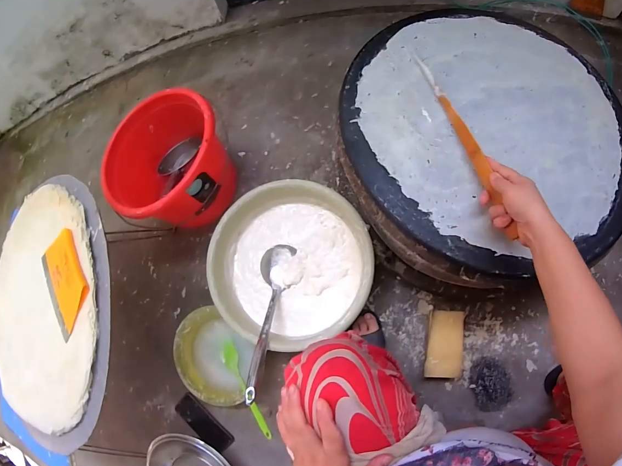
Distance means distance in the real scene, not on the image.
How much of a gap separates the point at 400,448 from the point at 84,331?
20.06 inches

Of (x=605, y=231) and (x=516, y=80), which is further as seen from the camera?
(x=516, y=80)

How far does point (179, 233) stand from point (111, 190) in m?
0.24

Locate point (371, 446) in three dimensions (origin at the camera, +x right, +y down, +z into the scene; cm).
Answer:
(5.4, 23.2, 30.8)

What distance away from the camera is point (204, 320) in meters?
0.74

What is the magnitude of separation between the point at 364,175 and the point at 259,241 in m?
0.33

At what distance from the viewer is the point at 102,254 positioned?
51.3 cm

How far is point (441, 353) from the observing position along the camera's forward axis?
61.7 centimetres

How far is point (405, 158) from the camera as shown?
1.609 ft

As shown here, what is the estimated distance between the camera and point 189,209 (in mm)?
690

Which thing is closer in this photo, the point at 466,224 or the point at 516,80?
the point at 466,224

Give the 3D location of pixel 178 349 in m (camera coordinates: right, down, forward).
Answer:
(-0.323, 0.267, 0.721)

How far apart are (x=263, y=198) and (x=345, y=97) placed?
271mm

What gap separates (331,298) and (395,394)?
1.174 feet

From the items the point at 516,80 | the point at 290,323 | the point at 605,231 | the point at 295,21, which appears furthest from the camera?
the point at 295,21

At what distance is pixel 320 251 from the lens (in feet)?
2.37

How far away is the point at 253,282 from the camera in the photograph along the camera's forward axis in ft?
2.43

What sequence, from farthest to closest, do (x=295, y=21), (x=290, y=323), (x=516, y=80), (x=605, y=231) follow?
1. (x=295, y=21)
2. (x=290, y=323)
3. (x=516, y=80)
4. (x=605, y=231)

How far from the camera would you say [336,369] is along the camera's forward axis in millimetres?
318

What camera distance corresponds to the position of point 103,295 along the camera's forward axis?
48.9cm

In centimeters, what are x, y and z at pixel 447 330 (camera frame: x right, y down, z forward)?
(27.6, 20.4, 63.4)

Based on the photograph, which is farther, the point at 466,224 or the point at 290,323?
the point at 290,323

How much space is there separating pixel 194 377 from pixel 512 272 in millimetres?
700
